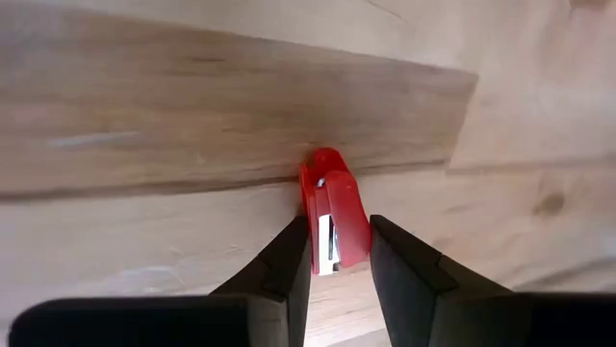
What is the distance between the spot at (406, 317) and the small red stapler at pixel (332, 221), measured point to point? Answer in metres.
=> ~0.031m.
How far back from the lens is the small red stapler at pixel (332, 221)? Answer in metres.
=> ~0.090m.
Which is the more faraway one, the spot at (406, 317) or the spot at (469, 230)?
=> The spot at (469, 230).
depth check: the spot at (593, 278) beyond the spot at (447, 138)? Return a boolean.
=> True
